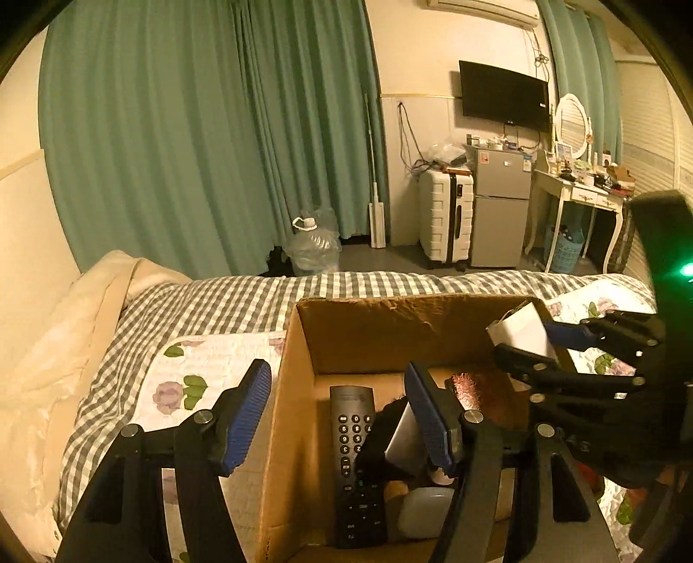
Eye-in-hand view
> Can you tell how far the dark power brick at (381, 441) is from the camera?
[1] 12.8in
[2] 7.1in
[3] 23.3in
[2] 7.1in
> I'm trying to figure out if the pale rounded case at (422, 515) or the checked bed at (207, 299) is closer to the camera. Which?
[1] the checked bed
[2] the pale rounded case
[2] the pale rounded case
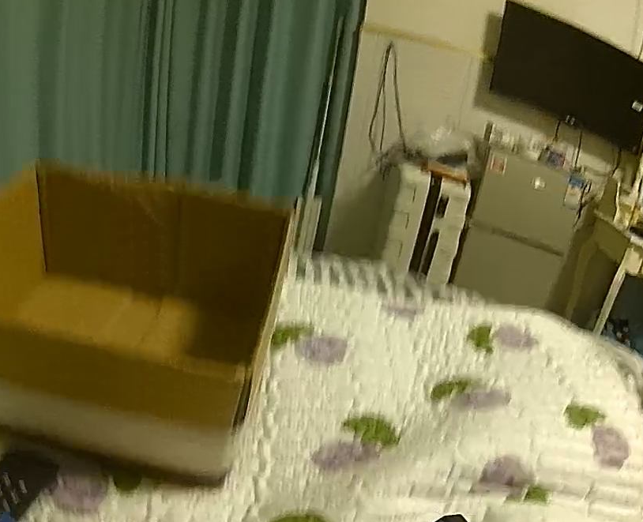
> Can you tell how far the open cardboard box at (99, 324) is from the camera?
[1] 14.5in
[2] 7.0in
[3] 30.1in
[1] 14.5in
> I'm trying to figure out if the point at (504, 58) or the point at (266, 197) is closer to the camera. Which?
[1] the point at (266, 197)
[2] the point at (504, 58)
[2] the point at (504, 58)
